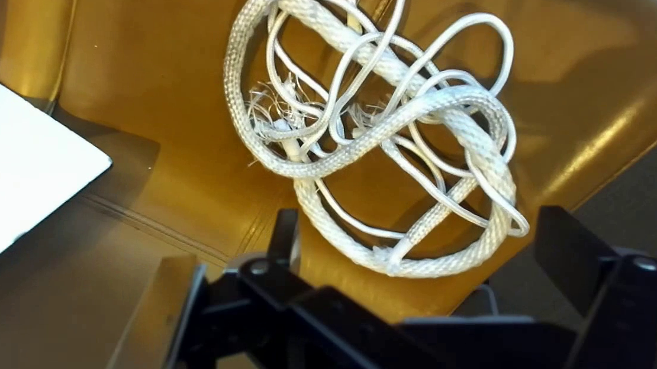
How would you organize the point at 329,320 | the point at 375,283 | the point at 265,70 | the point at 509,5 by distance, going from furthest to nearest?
the point at 375,283, the point at 265,70, the point at 509,5, the point at 329,320

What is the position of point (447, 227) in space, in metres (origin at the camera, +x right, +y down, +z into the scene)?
(0.108, 0.039, 0.391)

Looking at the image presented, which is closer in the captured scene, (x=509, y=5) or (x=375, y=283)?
(x=509, y=5)

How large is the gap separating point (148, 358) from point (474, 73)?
309 millimetres

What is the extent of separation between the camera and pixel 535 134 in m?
0.339

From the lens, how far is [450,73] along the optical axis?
319 mm

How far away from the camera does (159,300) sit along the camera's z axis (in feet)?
0.339

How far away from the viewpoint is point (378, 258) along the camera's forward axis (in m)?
0.396

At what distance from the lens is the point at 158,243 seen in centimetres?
42.3

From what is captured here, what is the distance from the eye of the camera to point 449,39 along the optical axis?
320mm

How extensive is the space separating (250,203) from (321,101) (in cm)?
12.8

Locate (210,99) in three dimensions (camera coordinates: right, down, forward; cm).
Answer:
(-10.0, -7.3, 37.2)

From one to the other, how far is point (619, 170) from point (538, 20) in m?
0.135

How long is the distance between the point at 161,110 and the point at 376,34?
19.8 centimetres

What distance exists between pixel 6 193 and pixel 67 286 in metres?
0.090

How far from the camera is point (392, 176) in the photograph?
0.378m

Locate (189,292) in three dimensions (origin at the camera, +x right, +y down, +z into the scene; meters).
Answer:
(-0.033, 0.026, 0.105)

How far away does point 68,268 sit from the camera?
0.375 m

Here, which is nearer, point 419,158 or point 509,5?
point 509,5

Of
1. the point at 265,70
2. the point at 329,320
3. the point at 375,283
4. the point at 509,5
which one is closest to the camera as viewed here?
the point at 329,320

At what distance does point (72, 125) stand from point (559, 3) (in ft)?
1.366

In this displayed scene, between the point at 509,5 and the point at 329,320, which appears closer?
the point at 329,320

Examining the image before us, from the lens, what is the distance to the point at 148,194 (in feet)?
1.382
